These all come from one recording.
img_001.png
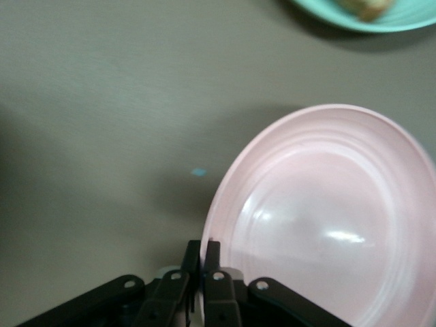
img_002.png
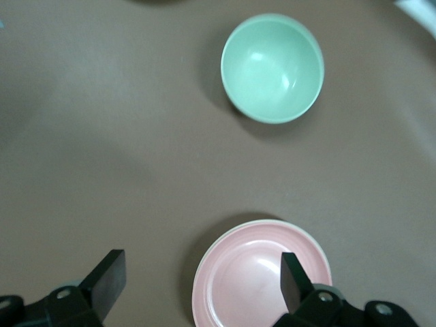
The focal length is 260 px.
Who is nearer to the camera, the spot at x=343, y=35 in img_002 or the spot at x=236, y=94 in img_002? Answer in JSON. {"result": "spot at x=236, y=94 in img_002"}
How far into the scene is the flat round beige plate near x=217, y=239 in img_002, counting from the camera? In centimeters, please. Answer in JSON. {"result_cm": 34.6}
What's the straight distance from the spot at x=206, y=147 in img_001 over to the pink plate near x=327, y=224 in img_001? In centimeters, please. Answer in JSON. {"result_cm": 10.6}
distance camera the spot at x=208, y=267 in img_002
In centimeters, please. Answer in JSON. {"result_cm": 34.7}
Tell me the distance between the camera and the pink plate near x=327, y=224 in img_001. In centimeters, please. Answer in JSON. {"result_cm": 18.9}
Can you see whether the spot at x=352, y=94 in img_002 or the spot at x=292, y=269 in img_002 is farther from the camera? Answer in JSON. {"result": "spot at x=352, y=94 in img_002"}
